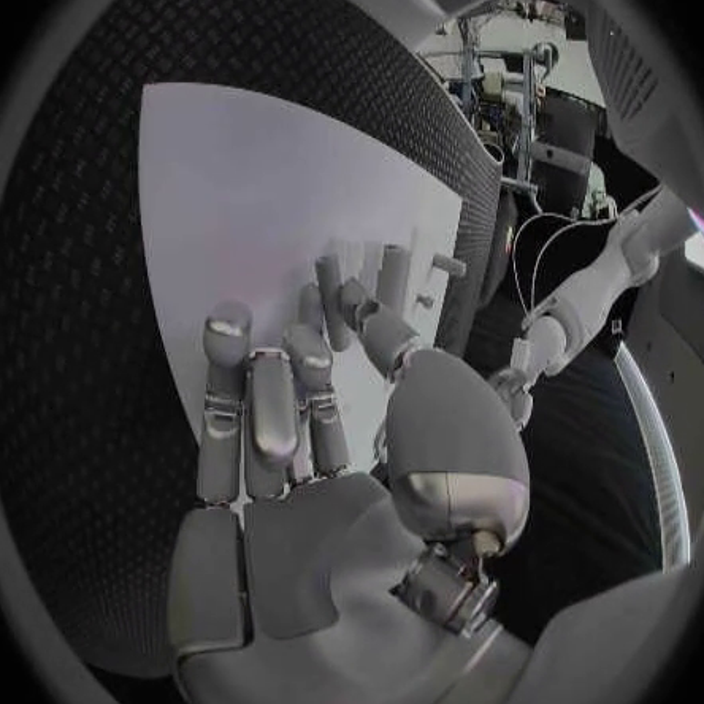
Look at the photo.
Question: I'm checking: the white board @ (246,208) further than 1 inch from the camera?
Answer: yep

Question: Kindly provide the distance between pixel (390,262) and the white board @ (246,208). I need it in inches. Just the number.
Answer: 4.2

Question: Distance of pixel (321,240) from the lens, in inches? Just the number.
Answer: 5.2

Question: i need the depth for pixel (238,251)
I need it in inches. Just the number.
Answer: 3.8

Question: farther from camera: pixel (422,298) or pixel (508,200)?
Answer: pixel (508,200)

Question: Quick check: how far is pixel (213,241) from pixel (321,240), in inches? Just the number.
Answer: 2.7

